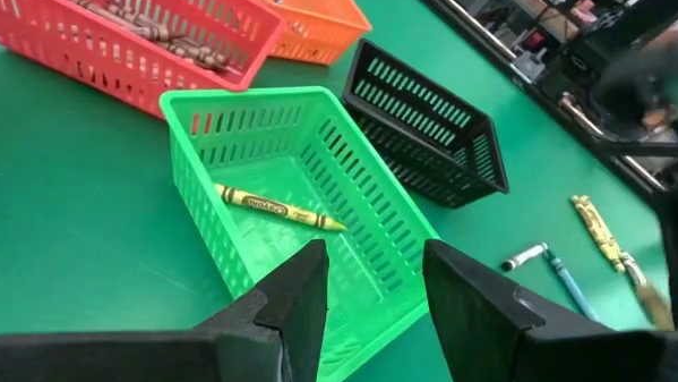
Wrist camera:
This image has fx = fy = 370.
### How far off is the surface at x=377, y=179 from the surface at x=382, y=374? (in mm) Roughly is fine. Spell it out.
one hundred twenty-one millimetres

### Using depth, how far is the surface at x=442, y=141 from the surface at x=511, y=167? (in mm) Roughly is fine. Spell it out.
one hundred forty millimetres

### distance camera the surface at x=382, y=374
(in mm) Roughly is fine. Spell it out.
two hundred nineteen millimetres

### Please report the distance between the lens and the surface at x=290, y=349. (in mm) Roughly is fine. Spell it out.
sixty-four millimetres

### How far apart, point to point, are the surface at x=309, y=20 and the surface at x=237, y=291? (in mm) Roughly is fine. Spell it out.
two hundred thirty-three millimetres

### how far away is the surface at x=511, y=167 from the camera in this shot
(in mm) Roughly is fine. Spell it out.
four hundred seventy-seven millimetres

### Looking at this photo, what's the depth of the surface at x=442, y=141? (in mm) Roughly is fine. Spell it out.
three hundred ninety-eight millimetres

### Looking at this photo, would you say the surface at x=309, y=20 is nearer to the camera than the surface at x=237, y=291? (Y/N)
N

